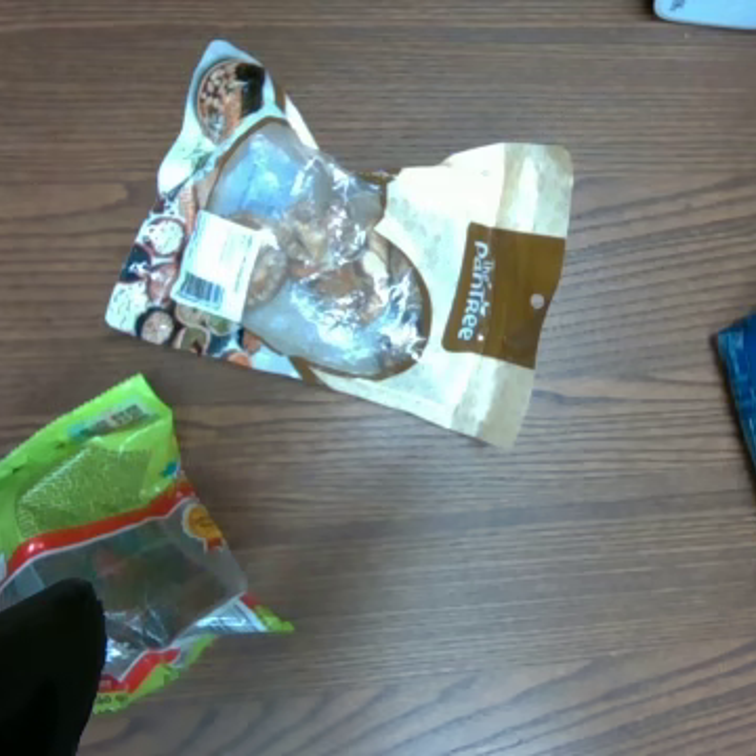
[request] What gripper opening do I need for the white barcode label seen at [213, 274]?
[reply] 3.6 cm.
[request] Report the depth value at the white barcode label seen at [213, 274].
[reply] 34.2 cm.
